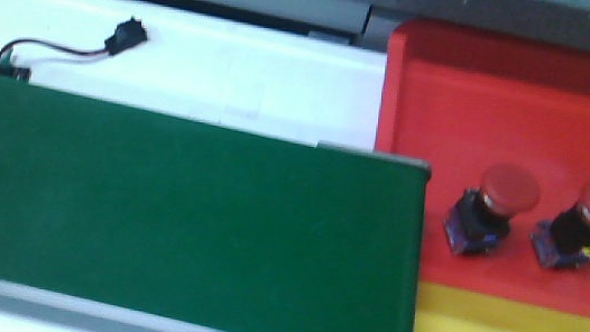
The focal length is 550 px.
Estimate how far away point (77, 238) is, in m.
0.341
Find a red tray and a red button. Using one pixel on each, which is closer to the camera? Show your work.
Red tray: at (475, 98), depth ≈ 49.6 cm
Red button: at (512, 190), depth ≈ 36.3 cm
Comparison: 36.3 < 49.6
Closer to the camera: red button
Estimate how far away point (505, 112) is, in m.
0.491
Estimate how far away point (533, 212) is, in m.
0.446
